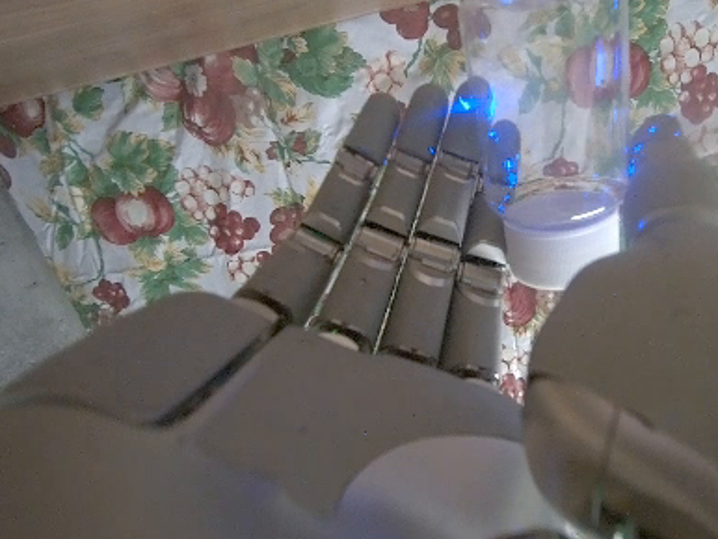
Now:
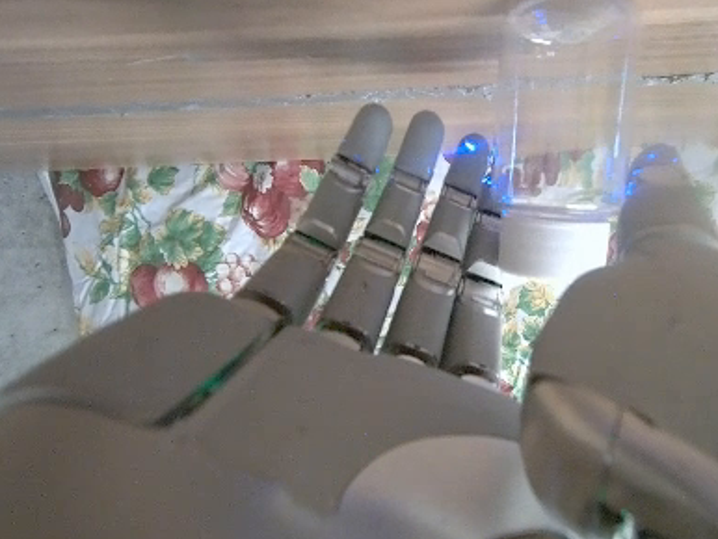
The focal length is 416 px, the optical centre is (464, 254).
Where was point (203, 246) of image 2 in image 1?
[155, 166]
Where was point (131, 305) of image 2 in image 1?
[101, 243]
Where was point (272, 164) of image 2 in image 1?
[200, 62]
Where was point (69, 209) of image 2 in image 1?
[1, 156]
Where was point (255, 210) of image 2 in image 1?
[197, 118]
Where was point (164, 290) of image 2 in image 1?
[130, 222]
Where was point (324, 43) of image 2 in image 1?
out of view
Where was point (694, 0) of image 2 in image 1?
out of view
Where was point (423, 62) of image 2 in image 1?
out of view
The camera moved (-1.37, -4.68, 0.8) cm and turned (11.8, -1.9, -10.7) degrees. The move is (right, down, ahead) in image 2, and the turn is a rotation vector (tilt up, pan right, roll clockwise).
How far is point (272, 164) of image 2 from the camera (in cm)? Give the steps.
Match in image 1: (200, 62)
Lens distortion: small, but non-square pixels can throw off triangulation
Depth by eye ≈ 49.4 cm
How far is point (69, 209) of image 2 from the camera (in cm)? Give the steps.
Match in image 1: (1, 156)
Lens distortion: small, but non-square pixels can throw off triangulation
Depth by eye ≈ 51.7 cm
